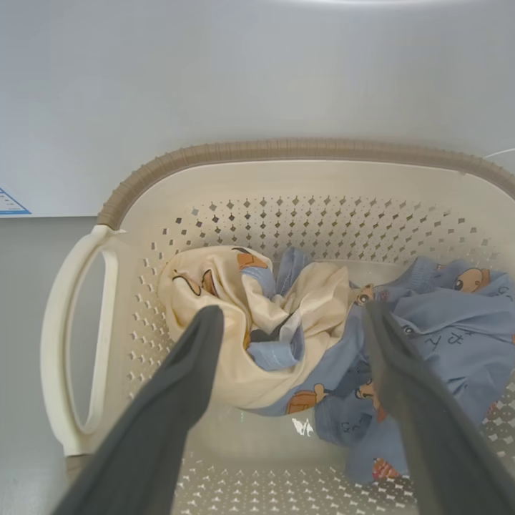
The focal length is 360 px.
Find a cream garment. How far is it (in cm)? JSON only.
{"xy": [203, 281], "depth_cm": 23.7}
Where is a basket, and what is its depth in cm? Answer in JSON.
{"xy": [375, 204], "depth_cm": 27.8}
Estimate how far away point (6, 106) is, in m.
0.185
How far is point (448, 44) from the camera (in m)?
0.172
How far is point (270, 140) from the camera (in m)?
0.231
